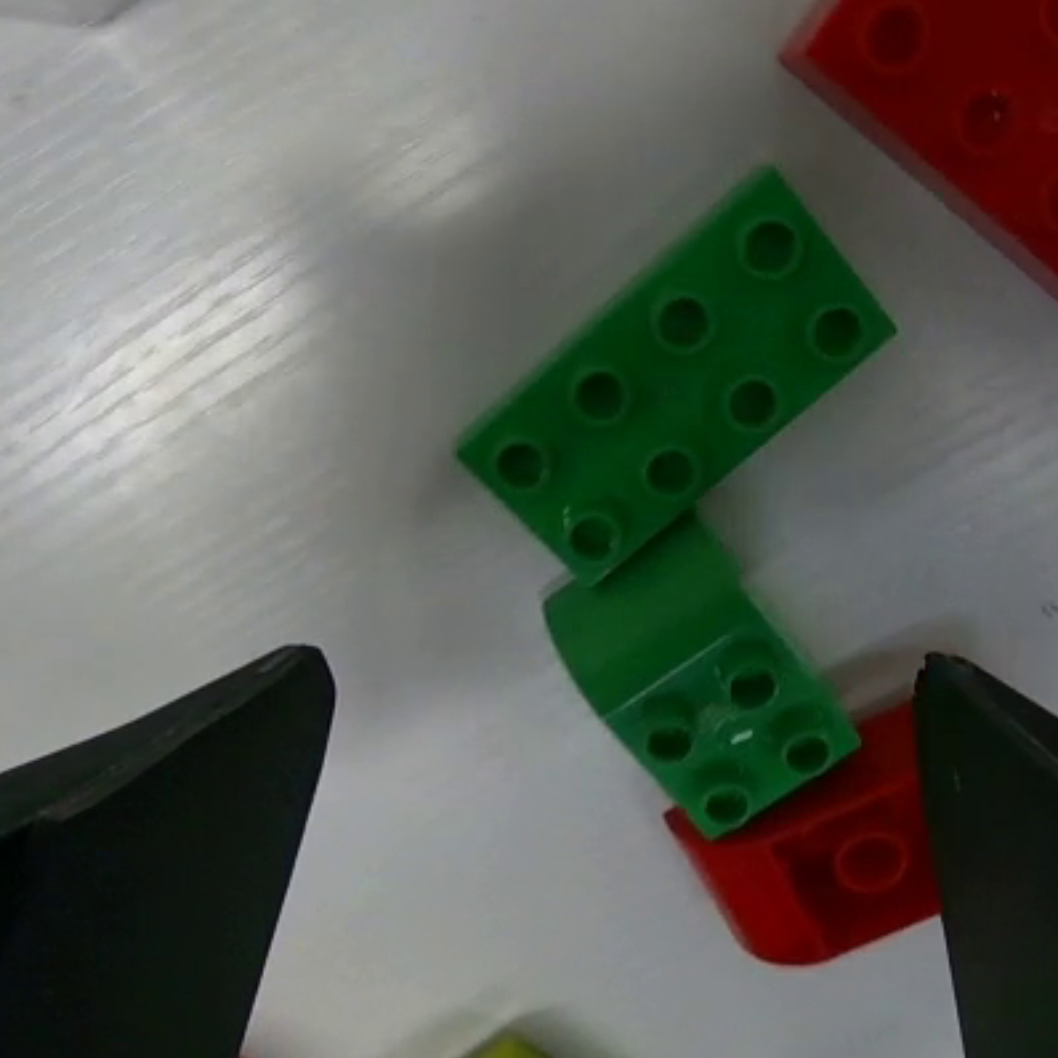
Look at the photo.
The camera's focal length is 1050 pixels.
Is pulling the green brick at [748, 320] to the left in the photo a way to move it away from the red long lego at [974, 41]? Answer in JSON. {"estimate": "yes"}
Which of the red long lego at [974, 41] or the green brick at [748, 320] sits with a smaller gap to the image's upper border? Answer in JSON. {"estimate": "the red long lego"}
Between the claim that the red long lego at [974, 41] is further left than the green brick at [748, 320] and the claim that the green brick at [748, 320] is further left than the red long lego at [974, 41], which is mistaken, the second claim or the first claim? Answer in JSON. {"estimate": "the first claim"}
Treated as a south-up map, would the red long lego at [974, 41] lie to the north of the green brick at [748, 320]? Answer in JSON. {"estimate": "no"}
